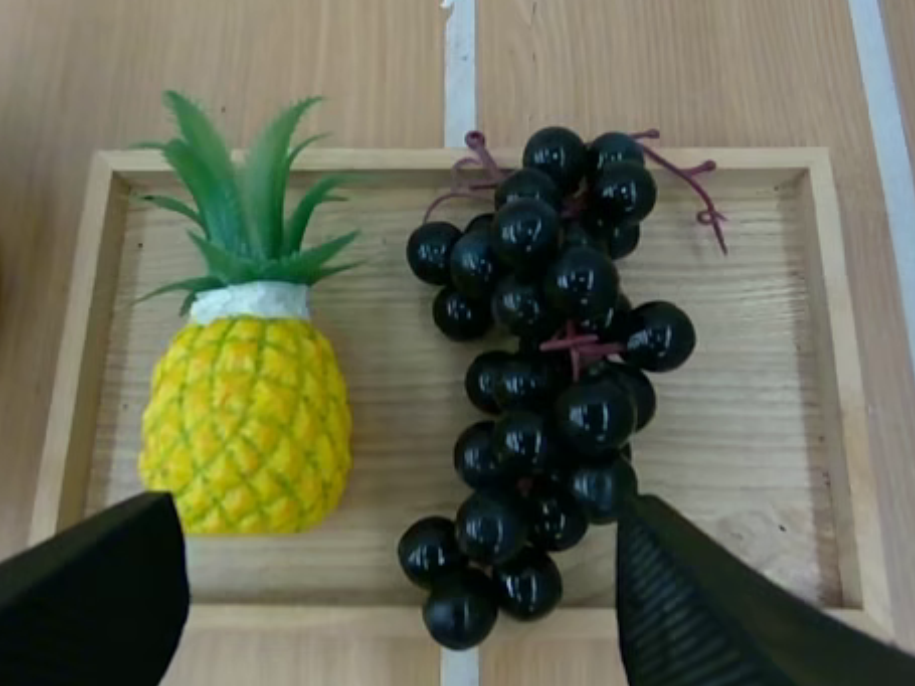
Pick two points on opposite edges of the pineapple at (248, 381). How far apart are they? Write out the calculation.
Actual size ≈ 10.9 cm
Edges: (248, 155), (248, 532)
Size in the image = 532 - 155 = 377 px
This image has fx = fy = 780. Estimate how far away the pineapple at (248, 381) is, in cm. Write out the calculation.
Distance = focal length · actual size / size in the image = 780 · 10.9 / 377 = 22.6 cm
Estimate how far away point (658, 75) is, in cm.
30.7
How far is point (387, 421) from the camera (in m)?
0.263
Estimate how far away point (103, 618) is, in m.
0.094
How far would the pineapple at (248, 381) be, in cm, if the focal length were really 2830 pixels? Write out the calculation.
Distance = focal length · actual size / size in the image = 2830 · 10.9 / 377 = 81.8 cm
